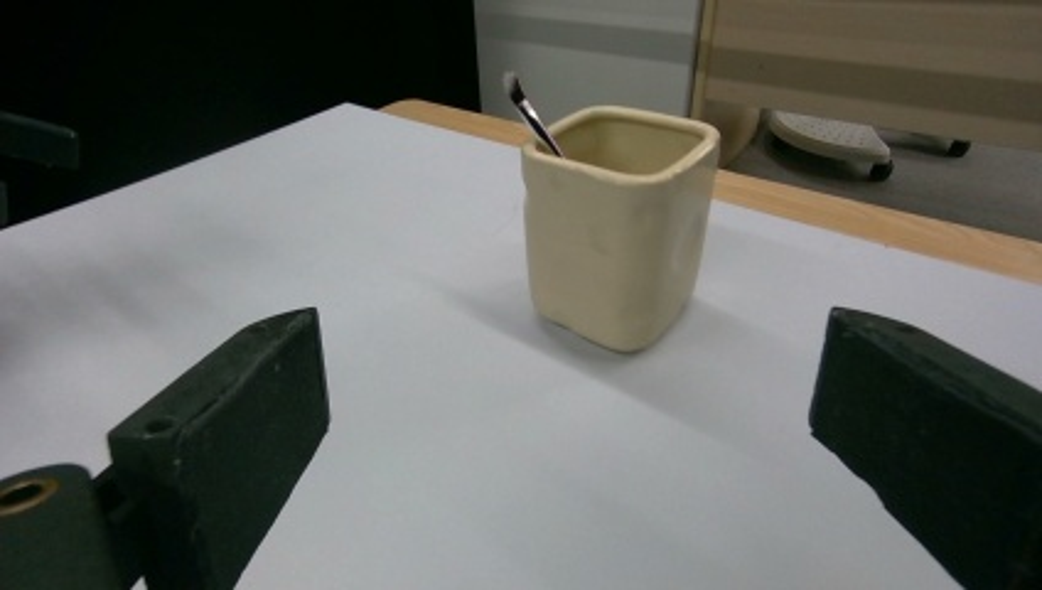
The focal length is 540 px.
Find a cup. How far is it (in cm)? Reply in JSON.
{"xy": [618, 197], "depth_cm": 23.2}
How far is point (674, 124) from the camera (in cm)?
27.8
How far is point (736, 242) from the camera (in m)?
0.375
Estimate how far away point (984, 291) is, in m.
0.319
